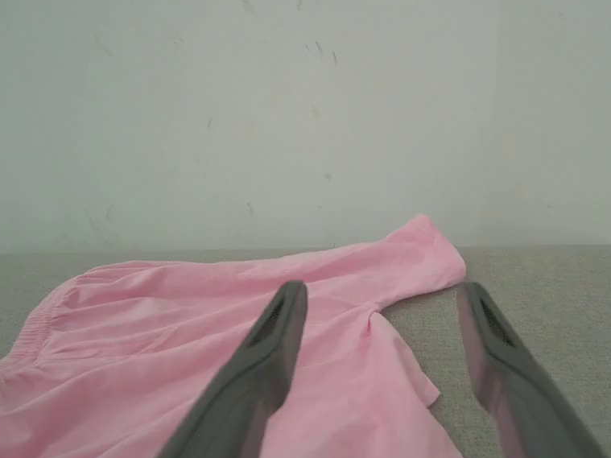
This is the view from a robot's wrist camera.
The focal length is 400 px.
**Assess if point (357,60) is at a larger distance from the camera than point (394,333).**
yep

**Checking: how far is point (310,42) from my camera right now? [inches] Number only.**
21.0

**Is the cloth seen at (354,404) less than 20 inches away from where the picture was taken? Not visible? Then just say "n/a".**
yep

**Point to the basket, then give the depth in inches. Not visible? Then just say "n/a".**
n/a

